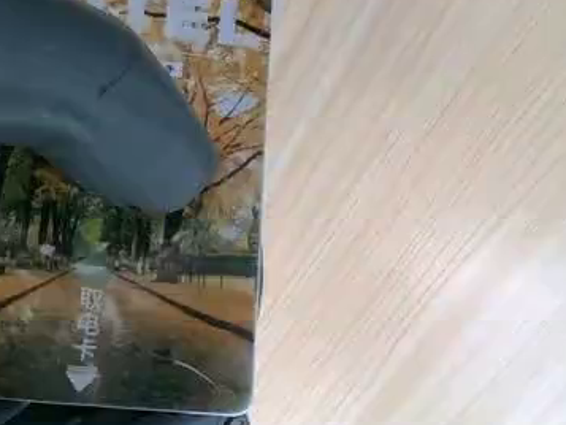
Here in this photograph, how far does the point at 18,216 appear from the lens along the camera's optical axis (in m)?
0.111

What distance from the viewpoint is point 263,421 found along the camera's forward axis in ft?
0.964

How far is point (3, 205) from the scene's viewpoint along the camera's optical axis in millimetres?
111

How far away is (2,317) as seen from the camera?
10.5cm

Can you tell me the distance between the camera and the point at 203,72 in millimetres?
127

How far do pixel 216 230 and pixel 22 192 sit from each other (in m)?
0.034

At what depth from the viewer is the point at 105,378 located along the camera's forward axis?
0.106 metres

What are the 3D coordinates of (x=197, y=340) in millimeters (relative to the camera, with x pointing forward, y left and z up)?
(112, 14, -21)

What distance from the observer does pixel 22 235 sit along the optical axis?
11.0cm

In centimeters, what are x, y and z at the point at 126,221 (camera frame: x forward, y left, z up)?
(11.5, 2.7, -0.2)

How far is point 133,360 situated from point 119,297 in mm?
11

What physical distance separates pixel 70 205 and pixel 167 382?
0.112 feet

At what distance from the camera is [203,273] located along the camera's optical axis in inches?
4.58

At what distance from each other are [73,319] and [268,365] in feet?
0.562

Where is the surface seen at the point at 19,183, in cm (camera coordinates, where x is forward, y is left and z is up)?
(11.3, 4.5, 0.5)

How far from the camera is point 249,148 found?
0.411ft
